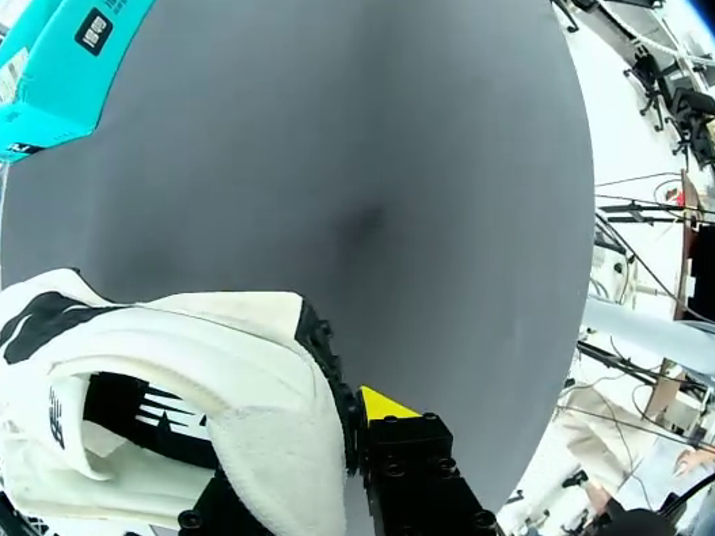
Find the distance between the surface at (555, 281) and the camera. (Unit: millimeters)
~299 millimetres
Find the distance between the surface at (360, 261) and the camera. (Unit: millimeters)
~269 millimetres
Find the distance between the surface at (377, 362) and the camera. (Unit: millimeters)
~281 millimetres
Find the distance between the surface at (466, 175) and the camera. (Unit: millimeters)
~274 millimetres
